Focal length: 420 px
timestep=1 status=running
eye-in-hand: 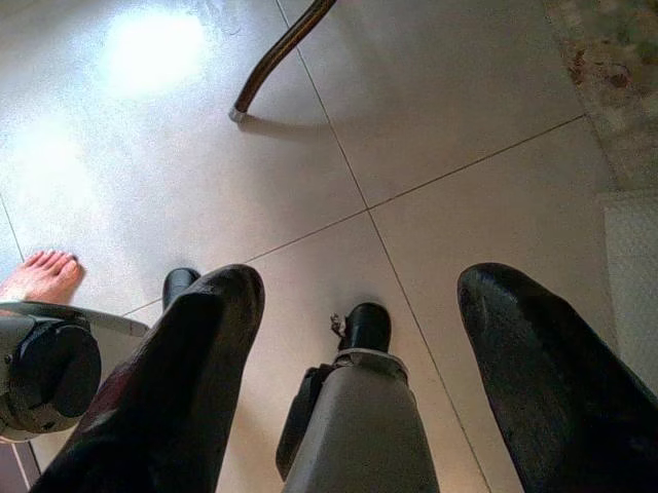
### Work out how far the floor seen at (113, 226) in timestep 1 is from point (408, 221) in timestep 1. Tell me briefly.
They're about 47.6 cm apart.

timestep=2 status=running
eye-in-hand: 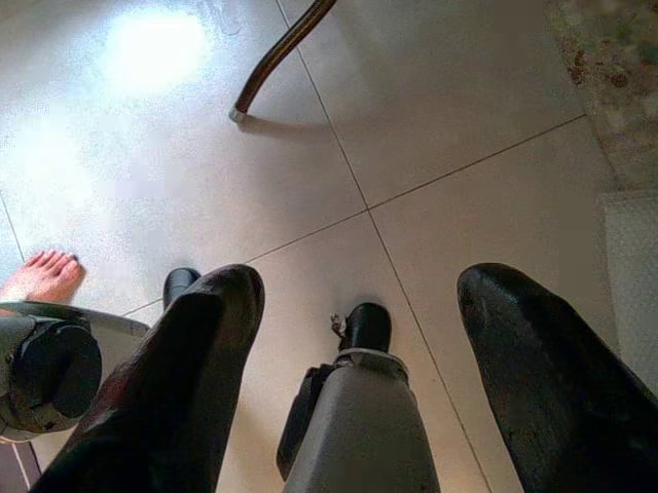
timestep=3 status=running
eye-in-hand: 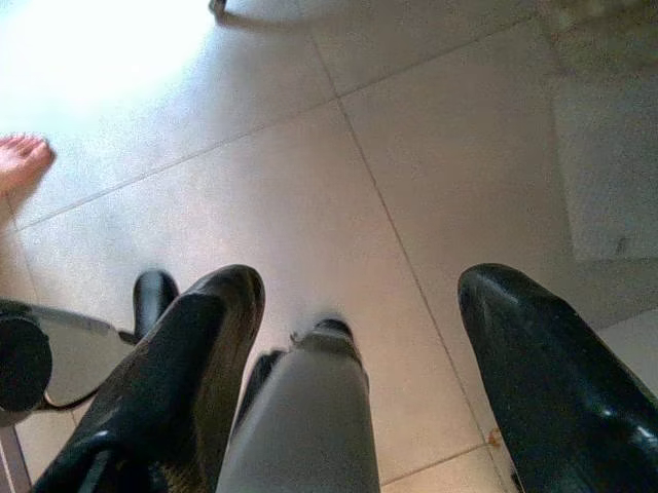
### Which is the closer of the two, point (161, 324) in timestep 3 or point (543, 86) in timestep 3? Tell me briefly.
It's point (161, 324) in timestep 3.

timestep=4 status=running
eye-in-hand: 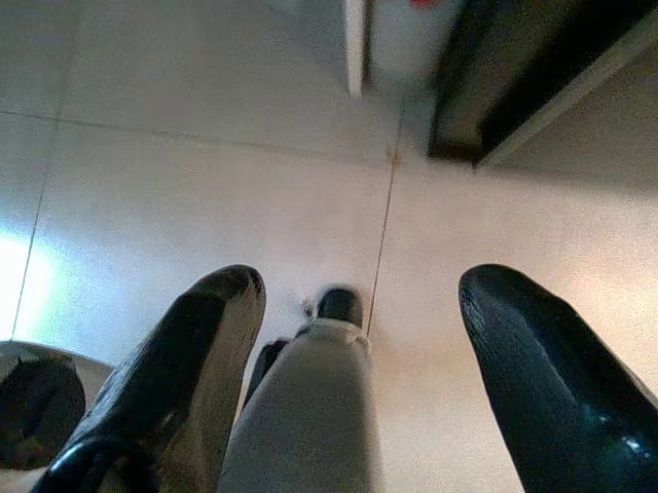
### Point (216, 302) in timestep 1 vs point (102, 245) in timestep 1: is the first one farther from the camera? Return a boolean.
False

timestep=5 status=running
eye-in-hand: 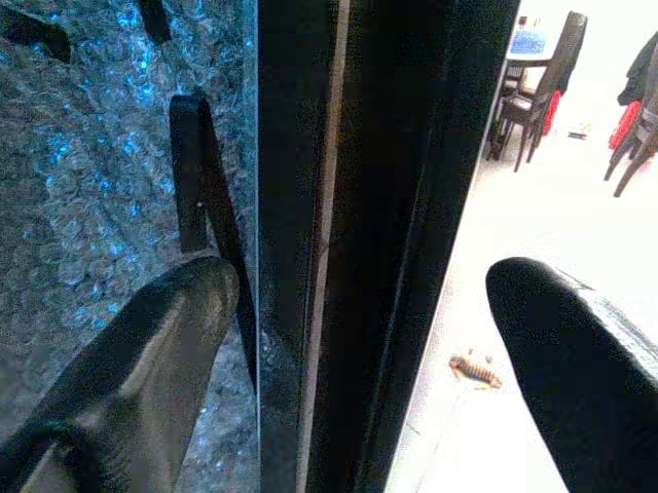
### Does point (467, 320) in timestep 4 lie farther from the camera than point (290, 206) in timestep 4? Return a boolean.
False

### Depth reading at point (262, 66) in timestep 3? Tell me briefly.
About 67.4 cm.

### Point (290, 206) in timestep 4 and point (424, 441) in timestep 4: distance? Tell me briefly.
Roughly 42.4 cm.

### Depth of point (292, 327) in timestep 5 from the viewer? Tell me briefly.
Point (292, 327) in timestep 5 sits about 12.7 cm away.

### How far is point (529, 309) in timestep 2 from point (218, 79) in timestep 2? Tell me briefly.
Around 67.4 cm.

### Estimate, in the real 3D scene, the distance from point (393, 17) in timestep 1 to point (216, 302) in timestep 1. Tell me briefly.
Around 66.1 cm.

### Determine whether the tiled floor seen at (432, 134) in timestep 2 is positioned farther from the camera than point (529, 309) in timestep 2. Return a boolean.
True

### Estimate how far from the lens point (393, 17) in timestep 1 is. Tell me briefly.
Approximately 62.2 cm.

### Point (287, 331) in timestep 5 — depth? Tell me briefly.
Maybe 12.8 cm.

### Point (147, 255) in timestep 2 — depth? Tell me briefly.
67.1 cm or so.

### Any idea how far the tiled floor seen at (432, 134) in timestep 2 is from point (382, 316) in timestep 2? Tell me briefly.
My estimate is 28.3 cm.

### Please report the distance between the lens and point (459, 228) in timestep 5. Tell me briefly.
Its depth is about 10.8 cm.

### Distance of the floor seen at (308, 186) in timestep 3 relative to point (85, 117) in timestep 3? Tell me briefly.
Looks like 39.1 cm.

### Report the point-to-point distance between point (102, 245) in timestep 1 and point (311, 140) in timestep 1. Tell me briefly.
Somewhere around 38.4 cm.

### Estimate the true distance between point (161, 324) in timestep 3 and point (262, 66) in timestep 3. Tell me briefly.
I get 68.1 cm.

